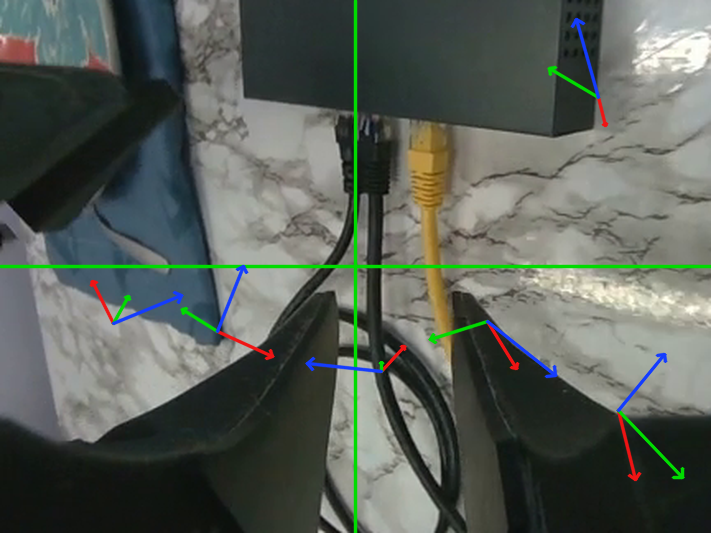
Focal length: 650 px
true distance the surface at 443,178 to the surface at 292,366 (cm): 14.7
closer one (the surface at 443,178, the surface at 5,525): surface at 5,525
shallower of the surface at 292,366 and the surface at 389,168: surface at 292,366
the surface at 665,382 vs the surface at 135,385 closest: surface at 665,382
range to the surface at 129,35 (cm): 38.5
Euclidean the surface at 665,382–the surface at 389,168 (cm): 12.6
